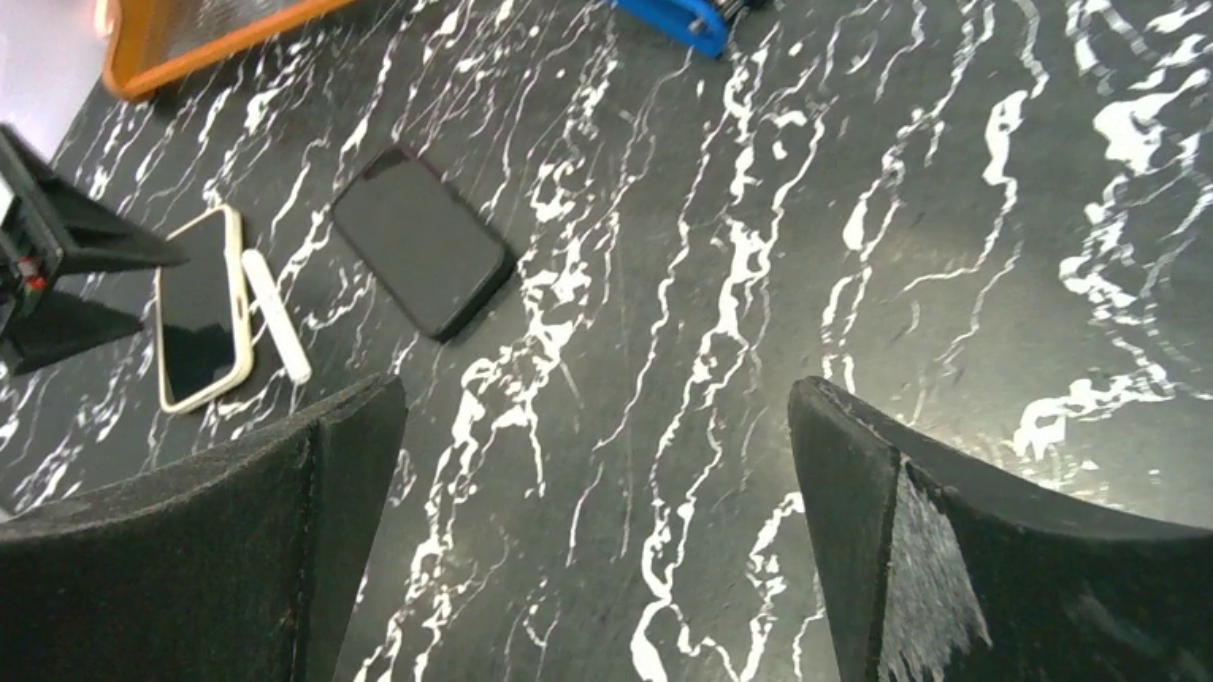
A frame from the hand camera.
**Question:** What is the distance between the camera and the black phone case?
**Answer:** 42.7cm.

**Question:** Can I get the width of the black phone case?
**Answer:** 7.5cm.

